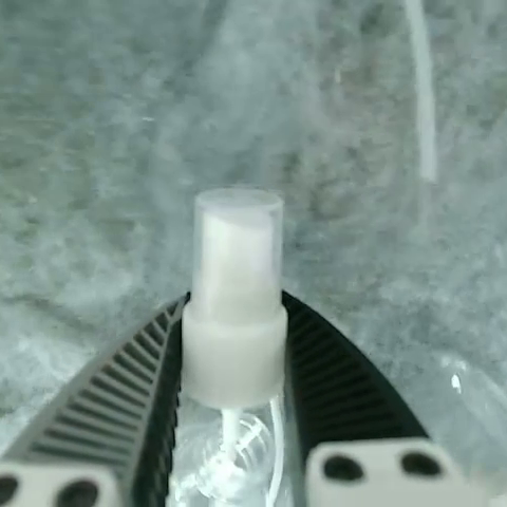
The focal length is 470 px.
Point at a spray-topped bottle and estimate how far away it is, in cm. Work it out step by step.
Location: (233, 312)
Edge pixels: (183, 345), (284, 351)
Apparent size = sqrt((284 - 183)**2 + (351 - 345)**2) = 101 px
True size ~ 2.5 cm
Distance = focal length * true size / apparent size = 470 * 2.5 / 101 = 11.6 cm
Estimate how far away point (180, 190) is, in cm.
13.9
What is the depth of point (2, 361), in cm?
16.4
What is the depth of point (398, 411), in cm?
9.0
